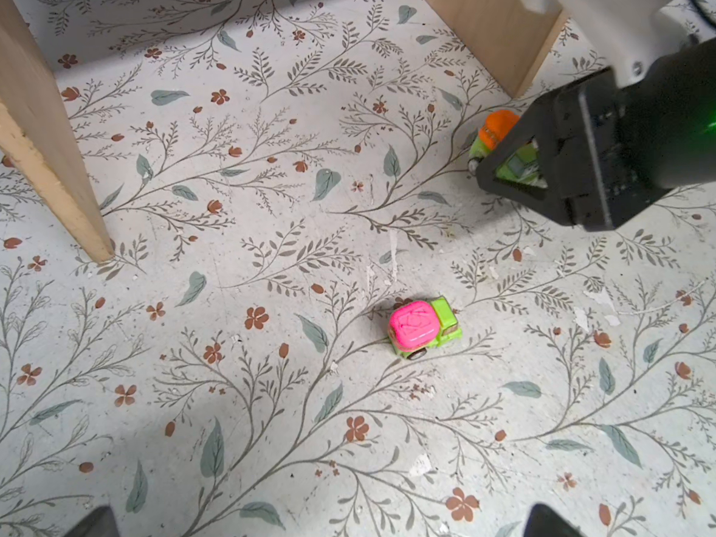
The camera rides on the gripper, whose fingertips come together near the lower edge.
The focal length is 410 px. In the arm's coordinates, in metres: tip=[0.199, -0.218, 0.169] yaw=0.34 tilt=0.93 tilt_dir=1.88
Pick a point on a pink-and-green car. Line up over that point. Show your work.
Pink-and-green car: pixel (423, 324)
Spot straight below the gripper: (302, 522)
Gap right in the image ≈ 0.073 m
Gap up in the image ≈ 0.101 m
Image right, in the arm's axes = (cos(yaw), sin(yaw)) = (cos(0.34), sin(0.34)) = (0.943, 0.333)
Image up, in the arm's axes = (-sin(yaw), cos(yaw)) = (-0.333, 0.943)
Move = gap right · image right + gap up · image up = 0.073 · (0.943, 0.333) + 0.101 · (-0.333, 0.943) = (0.035, 0.120) m
Goal = tip + move = (0.199, -0.218) + (0.035, 0.120) = (0.234, -0.098) m
Distance to move = √(0.035² + 0.120²) = 0.125 m
Lined up to begin with (within 0.02 m)? 0.125 ≥ 0.02, so no
